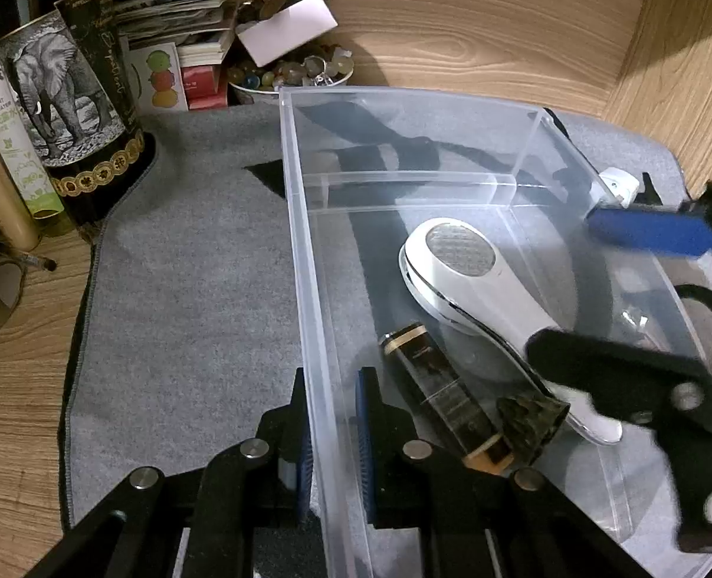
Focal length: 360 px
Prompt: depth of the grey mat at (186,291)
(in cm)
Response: The depth is 17.7cm.

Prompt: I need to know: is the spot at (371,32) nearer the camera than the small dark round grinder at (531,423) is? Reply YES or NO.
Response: NO

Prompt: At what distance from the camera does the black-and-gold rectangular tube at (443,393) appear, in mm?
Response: Roughly 146mm from the viewpoint.

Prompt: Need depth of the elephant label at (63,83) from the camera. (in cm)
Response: Roughly 10.9cm.

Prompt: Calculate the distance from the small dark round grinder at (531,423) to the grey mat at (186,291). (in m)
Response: ~0.177m

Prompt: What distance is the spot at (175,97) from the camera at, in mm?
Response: I'd estimate 208mm.

